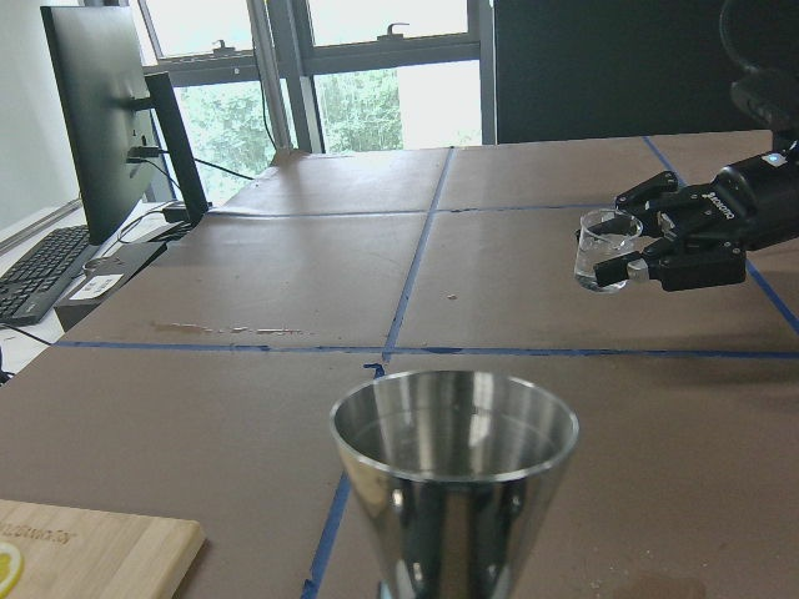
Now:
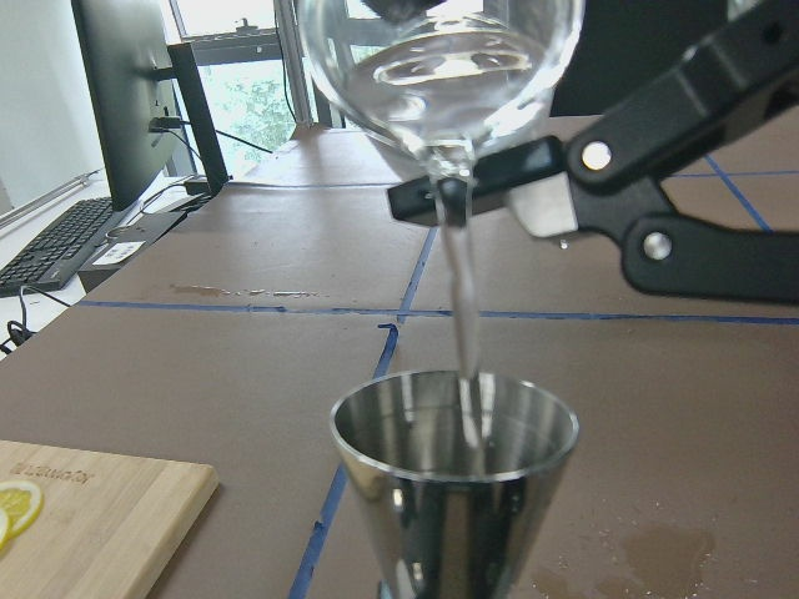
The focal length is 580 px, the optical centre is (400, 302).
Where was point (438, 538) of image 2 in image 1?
moved
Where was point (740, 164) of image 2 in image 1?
hidden
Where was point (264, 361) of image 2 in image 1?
[248, 404]
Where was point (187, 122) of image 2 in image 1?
[166, 151]
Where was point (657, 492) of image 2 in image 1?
[647, 539]
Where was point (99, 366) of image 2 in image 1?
[78, 412]
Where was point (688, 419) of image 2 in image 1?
[674, 461]
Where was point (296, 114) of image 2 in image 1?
[275, 138]
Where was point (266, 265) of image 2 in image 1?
[248, 300]
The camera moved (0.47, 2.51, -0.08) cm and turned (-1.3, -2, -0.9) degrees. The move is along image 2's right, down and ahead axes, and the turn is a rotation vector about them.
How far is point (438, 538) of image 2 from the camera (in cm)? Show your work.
In image 1: it moved, so can't triangulate
Depth ~ 18.3 cm
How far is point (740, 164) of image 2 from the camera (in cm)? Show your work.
In image 1: hidden, so can't triangulate
Depth ~ 88.1 cm
